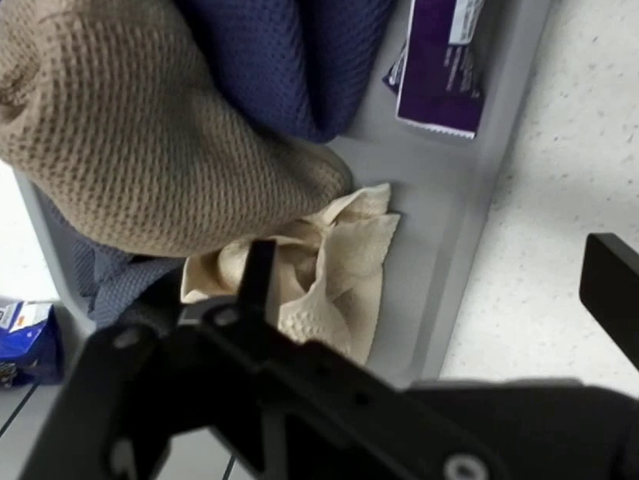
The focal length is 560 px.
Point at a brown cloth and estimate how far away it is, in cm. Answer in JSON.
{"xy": [166, 180], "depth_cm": 25.3}
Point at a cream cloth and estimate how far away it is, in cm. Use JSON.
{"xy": [335, 242], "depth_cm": 32.1}
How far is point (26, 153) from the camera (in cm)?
21.9
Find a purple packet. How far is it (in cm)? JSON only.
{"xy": [431, 78], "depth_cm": 26.0}
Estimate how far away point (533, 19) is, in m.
0.24
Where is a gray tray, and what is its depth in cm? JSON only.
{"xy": [438, 167], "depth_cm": 31.3}
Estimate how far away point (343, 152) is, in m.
0.32
